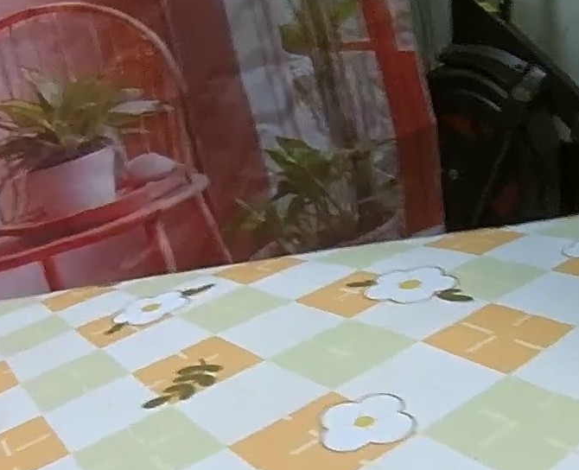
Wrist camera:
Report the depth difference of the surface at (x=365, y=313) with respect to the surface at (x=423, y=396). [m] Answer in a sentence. In this image, the surface at (x=365, y=313) is behind the surface at (x=423, y=396) by roughly 0.094 m.
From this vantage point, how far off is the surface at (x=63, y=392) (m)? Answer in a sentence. The range from the camera to the surface at (x=63, y=392) is 0.345 m.
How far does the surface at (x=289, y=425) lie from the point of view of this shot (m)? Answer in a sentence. The surface at (x=289, y=425) lies at roughly 0.266 m from the camera.
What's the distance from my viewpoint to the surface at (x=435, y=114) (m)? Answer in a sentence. In this image, the depth of the surface at (x=435, y=114) is roughly 1.393 m.
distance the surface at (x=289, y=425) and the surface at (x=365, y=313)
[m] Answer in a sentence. The actual distance between the surface at (x=289, y=425) and the surface at (x=365, y=313) is close to 0.109 m.
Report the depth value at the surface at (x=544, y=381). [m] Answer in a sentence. From where the picture was taken, the surface at (x=544, y=381) is about 0.256 m away.
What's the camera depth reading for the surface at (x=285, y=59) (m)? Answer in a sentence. The camera is separated from the surface at (x=285, y=59) by 1.138 m.
